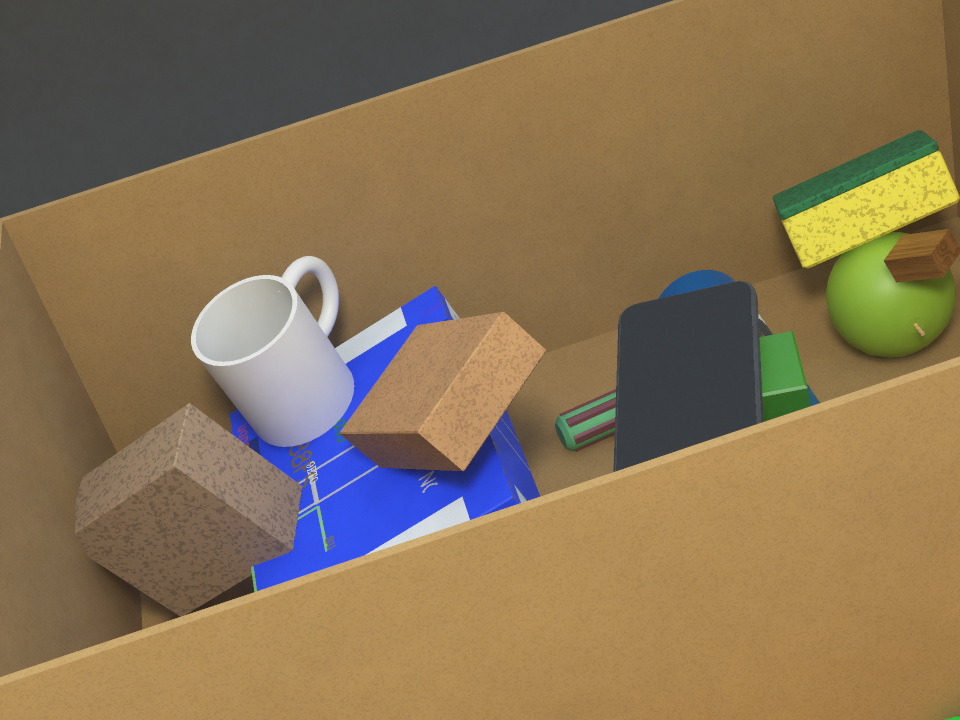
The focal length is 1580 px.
range to the block seen at (922,255): 0.90 metres
measured depth of point (288,263): 0.99 metres
closer: point (204,690) or the mug seen at (288,369): Point (204,690)
the box seen at (444,393) depth estimate: 0.79 metres
estimated depth of point (89,242): 0.96 metres
